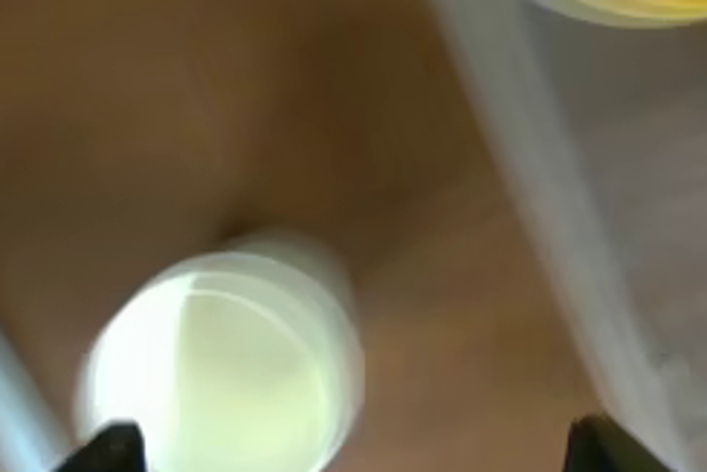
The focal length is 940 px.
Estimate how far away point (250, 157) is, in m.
0.359
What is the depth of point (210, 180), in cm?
36.1
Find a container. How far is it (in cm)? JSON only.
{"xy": [227, 360], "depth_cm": 29.2}
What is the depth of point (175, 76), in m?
0.358
